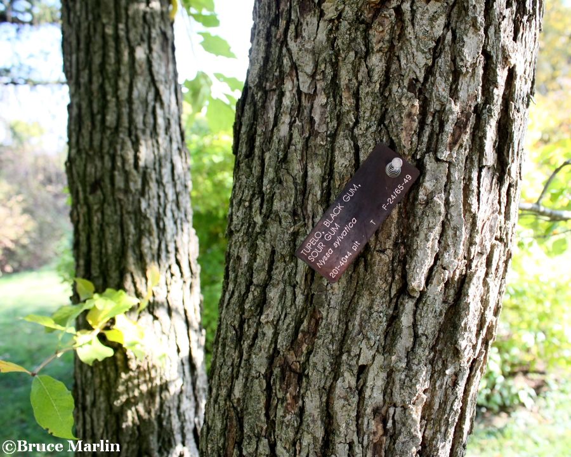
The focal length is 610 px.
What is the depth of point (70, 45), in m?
0.708
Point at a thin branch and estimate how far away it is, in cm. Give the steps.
Location: (51, 359)
Edges: (32, 373), (72, 346)
Span in pixels = √((72 − 32)² + (373 − 346)²) = 48 px
Actual span ≈ 4.4 cm
Distance from the camera = focal length × actual span ÷ span in pixels = 610 × 4.4 ÷ 48 = 55.9 cm
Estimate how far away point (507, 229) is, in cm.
44.7
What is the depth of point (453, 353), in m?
0.436
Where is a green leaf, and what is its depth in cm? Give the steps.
Location: (52, 406)
Edges: (40, 375), (66, 438)
Span in pixels = √((66 − 40)² + (438 − 375)²) = 68 px
Actual span ≈ 5.5 cm
Distance from the camera = focal length × actual span ÷ span in pixels = 610 × 5.5 ÷ 68 = 49.3 cm
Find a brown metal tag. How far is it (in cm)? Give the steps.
Location: (358, 213)
Edges: (315, 269), (400, 156)
Span in pixels = √((400 − 315)² + (269 − 156)²) = 141 px
Actual span ≈ 9.9 cm
Distance from the camera = focal length × actual span ÷ span in pixels = 610 × 9.9 ÷ 141 = 42.8 cm
